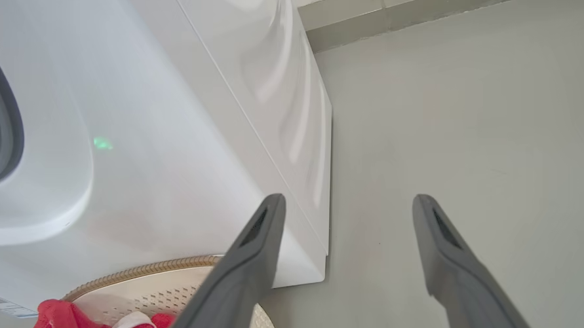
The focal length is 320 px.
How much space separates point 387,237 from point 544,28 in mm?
697

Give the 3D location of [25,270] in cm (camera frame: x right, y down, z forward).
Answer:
(-37.2, 14.9, 48.6)

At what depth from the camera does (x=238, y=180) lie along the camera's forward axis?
0.315 meters

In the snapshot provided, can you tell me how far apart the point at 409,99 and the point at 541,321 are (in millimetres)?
519

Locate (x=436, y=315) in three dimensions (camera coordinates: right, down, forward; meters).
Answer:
(0.186, 0.198, 0.391)

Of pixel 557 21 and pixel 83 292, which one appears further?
pixel 557 21

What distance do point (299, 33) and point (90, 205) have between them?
0.454 meters

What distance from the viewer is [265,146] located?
1.178ft

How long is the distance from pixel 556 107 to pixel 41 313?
2.838 feet

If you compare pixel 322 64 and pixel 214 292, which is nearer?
pixel 214 292

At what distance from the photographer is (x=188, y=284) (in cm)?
44.7

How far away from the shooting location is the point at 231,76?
0.318 m

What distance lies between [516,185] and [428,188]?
13.7 centimetres

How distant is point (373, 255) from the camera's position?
1.600 ft

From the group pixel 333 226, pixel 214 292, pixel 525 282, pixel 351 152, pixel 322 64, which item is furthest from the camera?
pixel 322 64

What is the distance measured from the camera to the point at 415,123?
66.4 cm

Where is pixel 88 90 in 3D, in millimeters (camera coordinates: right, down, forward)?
(-148, -54, 259)

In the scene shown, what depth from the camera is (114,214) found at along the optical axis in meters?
0.369

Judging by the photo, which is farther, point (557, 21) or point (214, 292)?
point (557, 21)

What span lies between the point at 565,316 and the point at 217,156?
432 millimetres

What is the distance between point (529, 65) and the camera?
65.3cm

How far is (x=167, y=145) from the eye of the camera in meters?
0.291

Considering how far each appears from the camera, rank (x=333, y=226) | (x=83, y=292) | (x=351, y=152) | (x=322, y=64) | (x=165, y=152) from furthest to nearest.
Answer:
(x=322, y=64)
(x=351, y=152)
(x=333, y=226)
(x=83, y=292)
(x=165, y=152)
